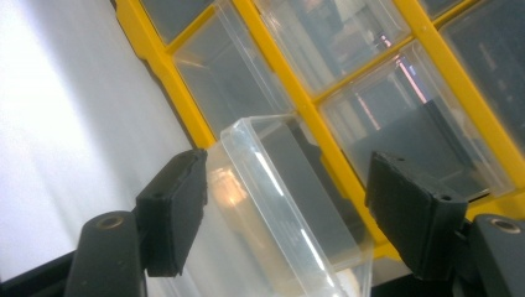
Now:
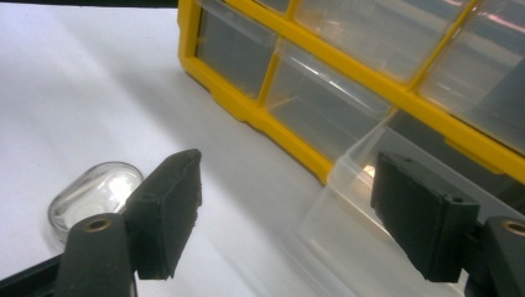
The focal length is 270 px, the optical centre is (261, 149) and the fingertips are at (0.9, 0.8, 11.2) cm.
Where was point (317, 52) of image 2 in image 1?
[253, 30]
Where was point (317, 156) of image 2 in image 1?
[205, 128]
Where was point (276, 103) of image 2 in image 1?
[186, 60]
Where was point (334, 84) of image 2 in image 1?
[254, 66]
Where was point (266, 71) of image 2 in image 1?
[193, 21]
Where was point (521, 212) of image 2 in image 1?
[349, 233]
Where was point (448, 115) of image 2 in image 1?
[333, 138]
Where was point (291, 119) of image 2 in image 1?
[195, 83]
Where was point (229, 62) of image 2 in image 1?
out of view
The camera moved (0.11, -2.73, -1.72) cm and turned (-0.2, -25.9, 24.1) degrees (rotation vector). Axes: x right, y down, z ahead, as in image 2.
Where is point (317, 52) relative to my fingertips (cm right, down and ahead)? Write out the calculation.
In image 1: (253, 30)
Lens distortion: small
With the camera's turn undone = (253, 30) rotated by (0.2, 25.9, -24.1) degrees = (325, 11)
Disparity in y = 11 - 52 = -41 px
Pixels from centre = 11 - 149 = -138 px
Depth = (focal length * move down - pixels from centre * move ahead) / disparity = (270 * (-2.73) - (-138) * (-1.72)) / (-41) = (-737.1 - 237.36) / (-41) = -974.46 / (-41) = 23.8 cm
Right of the camera = (x - centre x) * depth / focal length = (317 - 261) * 23.8 / 270 = 4.9 cm
Down from the camera = (y - centre y) * depth / focal length = (52 - 149) * 23.8 / 270 = -8.6 cm
From the fingertips = (right, down, depth) - fingertips = (4.9, -8.6, 23.8) - (0.9, 0.8, 11.2) = (4.0, -9.4, 12.6) cm
Between the fingers? no
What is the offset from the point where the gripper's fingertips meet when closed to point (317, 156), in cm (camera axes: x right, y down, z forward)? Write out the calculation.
In image 1: (205, 128)
Lens distortion: small
With the camera's turn undone = (205, 128) rotated by (0.2, 25.9, -24.1) degrees = (322, 126)
Disparity in y = 126 - 156 = -30 px
Pixels from centre = 126 - 149 = -23 px
Depth = (focal length * move down - pixels from centre * move ahead) / disparity = (270 * (-2.73) - (-23) * (-1.72)) / (-30) = (-737.1 - 39.56) / (-30) = -776.66 / (-30) = 25.9 cm
Right of the camera = (x - centre x) * depth / focal length = (317 - 261) * 25.9 / 270 = 5.4 cm
Down from the camera = (y - centre y) * depth / focal length = (156 - 149) * 25.9 / 270 = 0.7 cm
From the fingertips = (right, down, depth) - fingertips = (5.4, 0.7, 25.9) - (0.9, 0.8, 11.2) = (4.5, -0.1, 14.7) cm
Between the fingers? no
